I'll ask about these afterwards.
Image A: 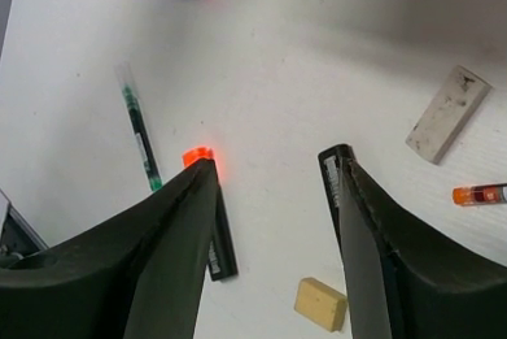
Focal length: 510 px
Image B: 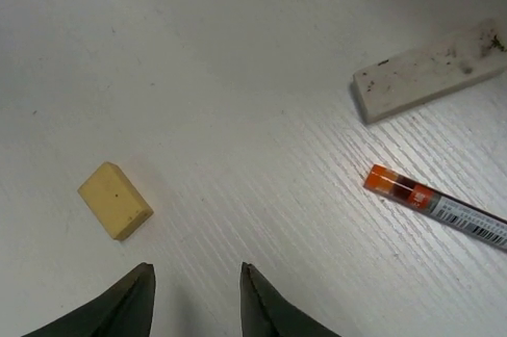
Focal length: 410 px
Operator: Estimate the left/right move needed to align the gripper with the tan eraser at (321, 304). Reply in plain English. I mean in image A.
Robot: Roughly 20 mm to the right for the tan eraser at (321, 304).
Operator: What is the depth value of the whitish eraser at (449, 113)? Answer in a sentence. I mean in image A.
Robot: I'd estimate 281 mm.
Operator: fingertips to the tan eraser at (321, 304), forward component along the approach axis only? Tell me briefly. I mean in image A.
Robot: The tan eraser at (321, 304): 30 mm.
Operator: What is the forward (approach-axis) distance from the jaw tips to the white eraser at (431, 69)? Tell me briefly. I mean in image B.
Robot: 67 mm from the fingertips.
